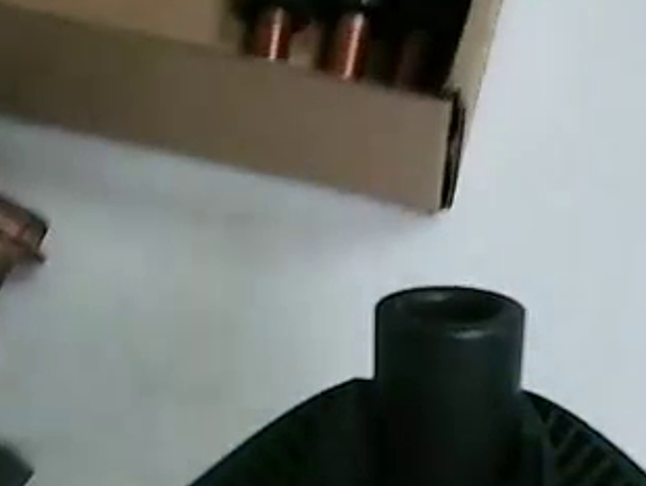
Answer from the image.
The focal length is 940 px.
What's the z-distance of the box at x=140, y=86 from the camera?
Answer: Somewhere near 0.230 m.
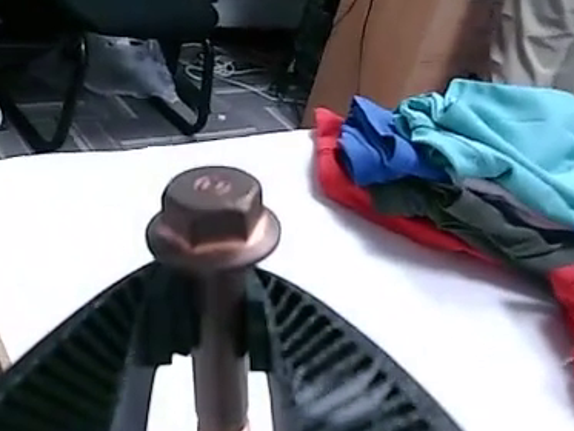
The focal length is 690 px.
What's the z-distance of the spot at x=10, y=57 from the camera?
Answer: Somewhere near 2.051 m.
